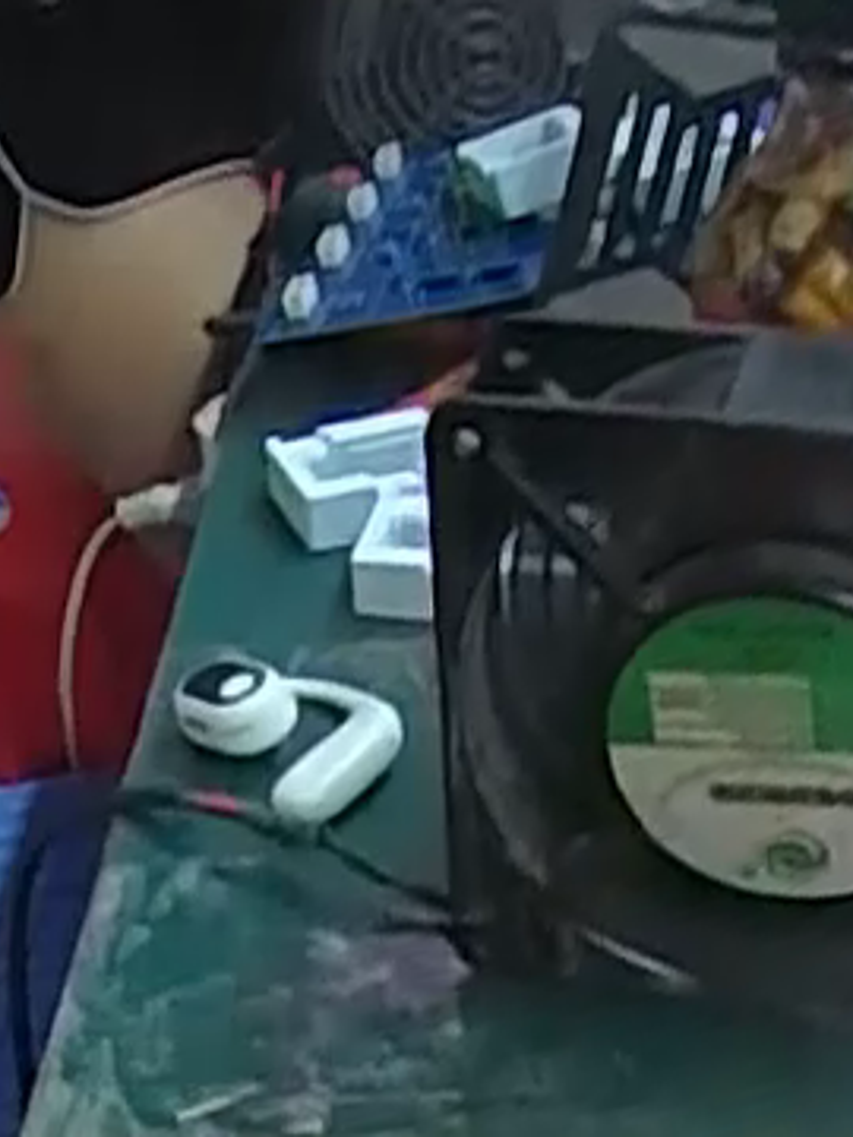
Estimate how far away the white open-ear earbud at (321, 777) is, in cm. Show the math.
Edge pixels: (200, 664), (362, 798)
Actual span ≈ 4.6 cm
Apparent span = √((362 − 200)² + (798 − 664)²) = 210 px
Focal length ≈ 2020 px
Distance = focal length × actual span / apparent span = 2020 × 4.6 / 210 = 44.2 cm
